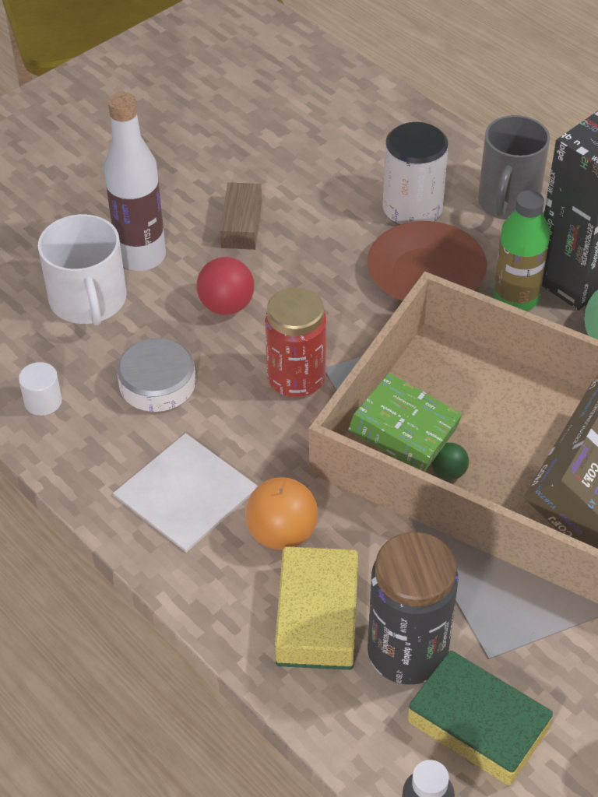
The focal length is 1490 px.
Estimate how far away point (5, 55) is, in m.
3.12
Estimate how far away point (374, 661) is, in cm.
140.9
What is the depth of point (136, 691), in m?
2.15
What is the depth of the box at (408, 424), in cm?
152.3
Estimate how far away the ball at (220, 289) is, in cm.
167.0
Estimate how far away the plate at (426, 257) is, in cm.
177.5
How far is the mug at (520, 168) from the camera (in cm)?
175.0
